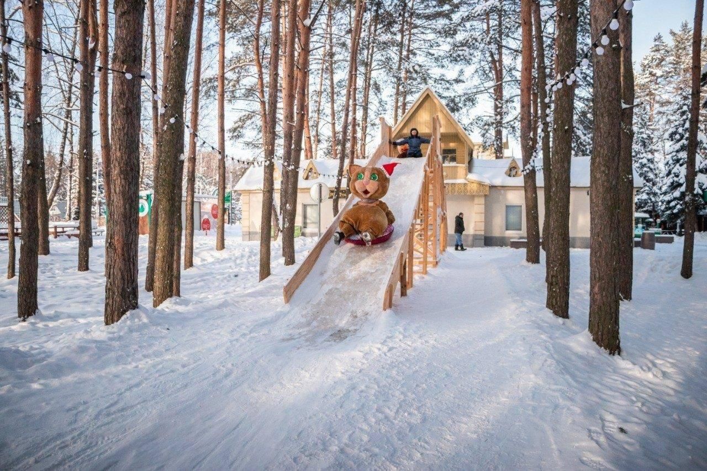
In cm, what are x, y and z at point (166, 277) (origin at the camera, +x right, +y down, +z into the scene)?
(-297, 67, 623)

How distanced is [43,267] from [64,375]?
1002 cm

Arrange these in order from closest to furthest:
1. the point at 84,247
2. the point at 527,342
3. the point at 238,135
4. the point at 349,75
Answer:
1. the point at 527,342
2. the point at 84,247
3. the point at 349,75
4. the point at 238,135

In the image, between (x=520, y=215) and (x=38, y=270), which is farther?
(x=520, y=215)

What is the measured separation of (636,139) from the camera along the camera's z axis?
28828 mm

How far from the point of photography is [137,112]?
506 cm

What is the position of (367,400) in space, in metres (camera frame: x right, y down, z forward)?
(0.11, 1.33, 3.16)

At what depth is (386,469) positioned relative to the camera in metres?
2.33

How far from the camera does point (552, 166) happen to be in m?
6.17

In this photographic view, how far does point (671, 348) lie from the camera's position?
5094mm

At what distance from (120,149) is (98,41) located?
7467 mm

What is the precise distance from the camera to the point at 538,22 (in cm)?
919

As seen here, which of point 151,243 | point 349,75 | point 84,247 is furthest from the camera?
point 349,75

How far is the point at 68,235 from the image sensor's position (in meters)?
19.3

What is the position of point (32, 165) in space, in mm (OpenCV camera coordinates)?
(-5194, -1127, 6348)

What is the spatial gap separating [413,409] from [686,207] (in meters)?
10.7

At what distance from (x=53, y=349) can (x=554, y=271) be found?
21.1 feet

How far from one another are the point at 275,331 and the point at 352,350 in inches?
50.9

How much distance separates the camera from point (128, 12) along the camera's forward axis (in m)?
4.79

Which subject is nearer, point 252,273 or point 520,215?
point 252,273

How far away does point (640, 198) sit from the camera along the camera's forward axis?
29.0 meters

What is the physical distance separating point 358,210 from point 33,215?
5467mm
